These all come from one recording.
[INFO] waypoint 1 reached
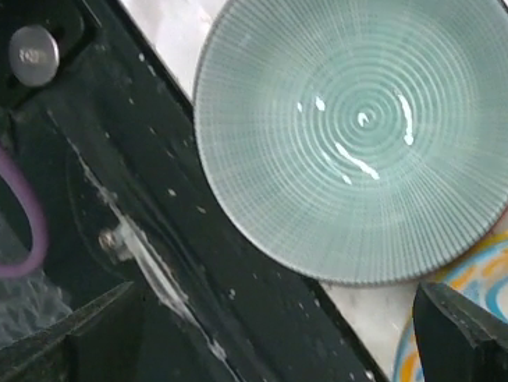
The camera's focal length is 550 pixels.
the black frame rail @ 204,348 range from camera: 284 mm
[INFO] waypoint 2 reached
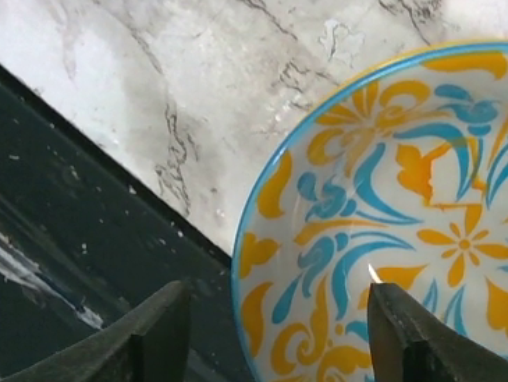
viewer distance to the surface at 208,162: 204 mm
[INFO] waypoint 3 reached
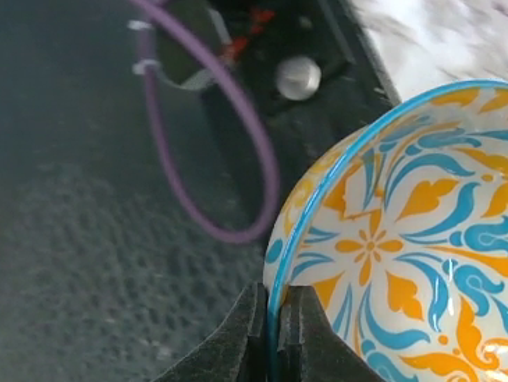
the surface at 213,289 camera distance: 399 mm
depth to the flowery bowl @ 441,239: 178 mm
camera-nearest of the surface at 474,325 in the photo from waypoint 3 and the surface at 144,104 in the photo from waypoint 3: the surface at 474,325 in the photo from waypoint 3
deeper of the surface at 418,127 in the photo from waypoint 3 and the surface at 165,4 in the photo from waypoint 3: the surface at 165,4 in the photo from waypoint 3
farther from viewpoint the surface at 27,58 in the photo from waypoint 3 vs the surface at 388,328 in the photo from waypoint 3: the surface at 27,58 in the photo from waypoint 3
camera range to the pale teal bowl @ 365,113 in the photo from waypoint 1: 219 mm
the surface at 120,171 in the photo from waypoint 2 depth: 217 mm
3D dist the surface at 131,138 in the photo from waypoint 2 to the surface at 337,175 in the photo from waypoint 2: 88 mm
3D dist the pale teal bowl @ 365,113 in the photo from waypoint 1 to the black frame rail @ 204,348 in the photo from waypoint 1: 148 mm
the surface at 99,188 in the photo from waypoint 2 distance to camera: 221 mm
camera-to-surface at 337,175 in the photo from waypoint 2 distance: 158 mm
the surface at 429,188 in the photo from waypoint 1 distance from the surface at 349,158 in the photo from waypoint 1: 36 mm
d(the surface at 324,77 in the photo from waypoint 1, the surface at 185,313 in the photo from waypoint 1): 141 mm
